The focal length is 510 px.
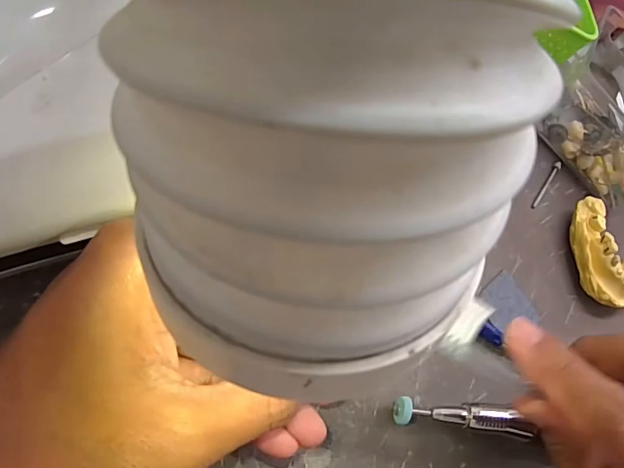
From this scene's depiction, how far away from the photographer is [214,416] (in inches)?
4.69

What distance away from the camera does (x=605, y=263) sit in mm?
241

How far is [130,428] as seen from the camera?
0.107 meters

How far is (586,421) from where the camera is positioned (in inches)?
5.07

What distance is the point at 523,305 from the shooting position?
237 mm

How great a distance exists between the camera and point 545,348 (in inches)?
5.73

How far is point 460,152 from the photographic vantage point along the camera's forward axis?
0.050 metres

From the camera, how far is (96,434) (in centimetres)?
10.3
